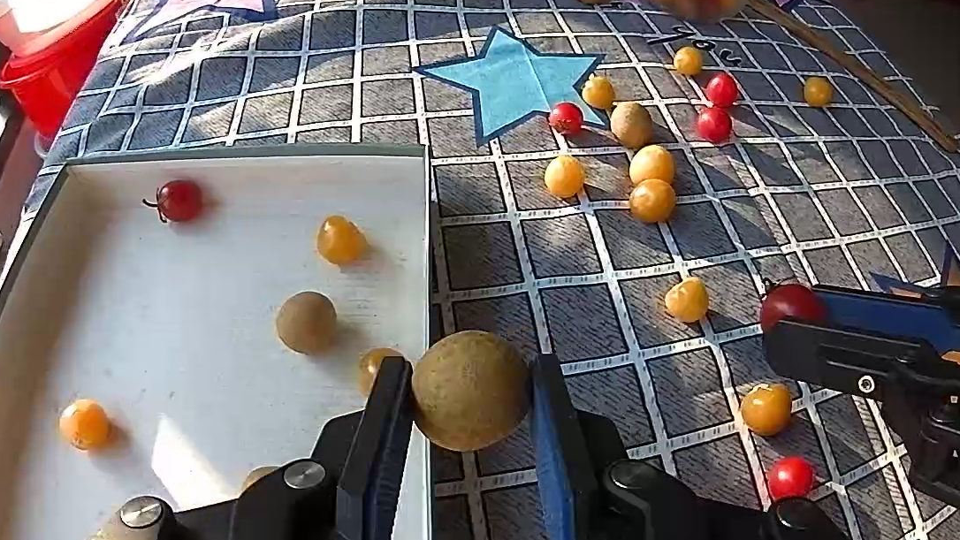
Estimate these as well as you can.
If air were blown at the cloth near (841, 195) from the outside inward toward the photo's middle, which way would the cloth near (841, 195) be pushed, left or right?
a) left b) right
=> a) left
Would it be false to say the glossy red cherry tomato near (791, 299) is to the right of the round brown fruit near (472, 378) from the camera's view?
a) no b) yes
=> a) no
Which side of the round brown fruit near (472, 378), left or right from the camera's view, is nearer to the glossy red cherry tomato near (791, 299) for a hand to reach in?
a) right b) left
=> a) right
